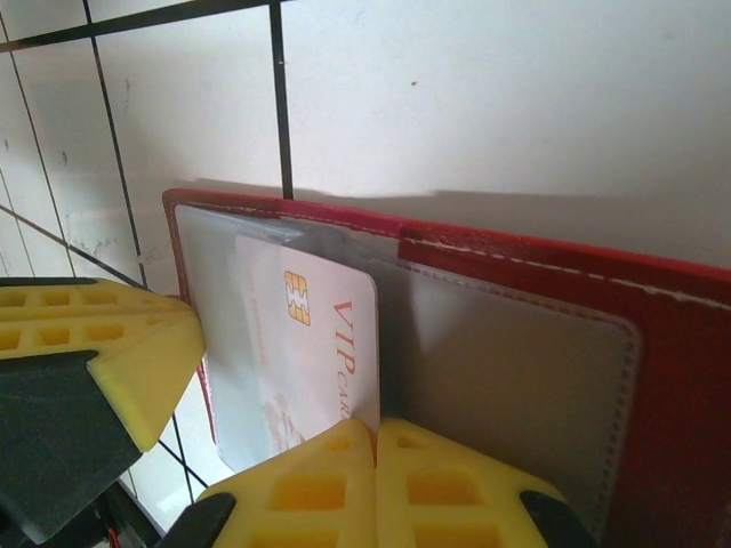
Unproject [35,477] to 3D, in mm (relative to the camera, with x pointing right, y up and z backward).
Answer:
(-84, -50, -113)

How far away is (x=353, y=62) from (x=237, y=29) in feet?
0.124

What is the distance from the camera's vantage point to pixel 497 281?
0.240 feet

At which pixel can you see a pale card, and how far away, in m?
(331,331), 0.092 m

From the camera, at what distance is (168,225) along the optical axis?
0.153 m

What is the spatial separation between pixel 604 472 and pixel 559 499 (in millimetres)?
14

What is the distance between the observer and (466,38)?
0.071 m

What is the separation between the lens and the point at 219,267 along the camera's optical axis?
0.128 meters

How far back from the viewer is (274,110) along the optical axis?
0.106 meters

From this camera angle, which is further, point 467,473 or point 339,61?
point 339,61

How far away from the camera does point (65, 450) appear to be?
0.378 feet

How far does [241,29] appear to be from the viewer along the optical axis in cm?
10.5

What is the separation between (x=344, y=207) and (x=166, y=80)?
0.077 metres

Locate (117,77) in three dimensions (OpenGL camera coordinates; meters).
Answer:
(-0.085, 0.069, -0.153)

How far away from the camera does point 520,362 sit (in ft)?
0.243

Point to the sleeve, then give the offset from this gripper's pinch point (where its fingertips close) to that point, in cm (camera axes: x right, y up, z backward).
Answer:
[211, 274], offset (-4.7, 3.6, -4.0)

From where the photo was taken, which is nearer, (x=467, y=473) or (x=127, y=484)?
(x=467, y=473)

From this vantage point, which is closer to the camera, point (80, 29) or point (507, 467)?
point (507, 467)

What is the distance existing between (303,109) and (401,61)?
0.093 feet
